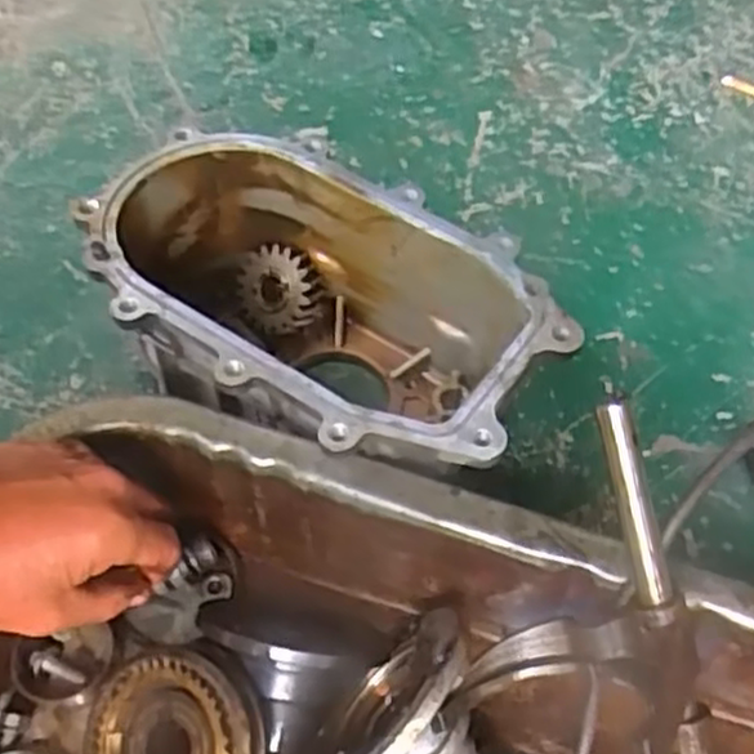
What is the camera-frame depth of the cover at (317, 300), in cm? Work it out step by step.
Edges: (71, 210), (521, 375)
Real size across the view ≈ 28.8 cm
Size in pixels = √((521 - 71)² + (375 - 210)²) = 479 px
Focal length ≈ 890 px
Distance from the camera = focal length · real size / size in pixels = 890 · 28.8 / 479 = 53.5 cm
